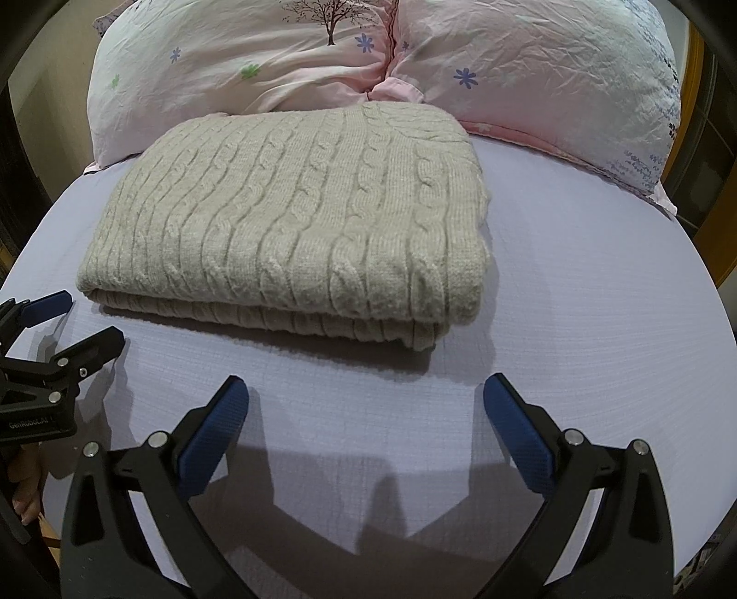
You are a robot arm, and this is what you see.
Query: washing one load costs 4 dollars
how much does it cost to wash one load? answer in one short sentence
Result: it costs 4 dollars.
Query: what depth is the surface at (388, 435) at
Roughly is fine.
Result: 105 mm
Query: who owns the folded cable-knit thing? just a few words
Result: can't tell from the photo
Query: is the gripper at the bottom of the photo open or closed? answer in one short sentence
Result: the gripper is open.
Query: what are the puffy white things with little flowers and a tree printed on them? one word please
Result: pillows
